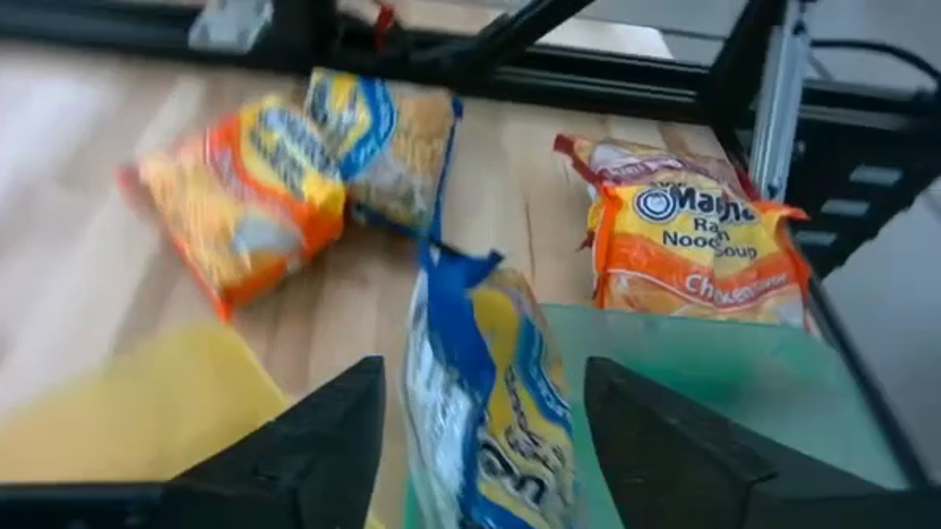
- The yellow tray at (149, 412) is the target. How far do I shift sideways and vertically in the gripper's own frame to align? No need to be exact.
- 0.15 metres to the left; 0.08 metres down
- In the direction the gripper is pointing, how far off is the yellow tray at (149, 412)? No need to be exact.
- approximately 0.11 metres
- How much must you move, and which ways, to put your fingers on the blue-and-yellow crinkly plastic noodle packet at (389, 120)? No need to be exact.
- 0.04 metres to the left; 0.04 metres up; 0.25 metres forward
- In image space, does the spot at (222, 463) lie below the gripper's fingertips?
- yes
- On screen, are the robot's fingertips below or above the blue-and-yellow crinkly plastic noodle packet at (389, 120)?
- below
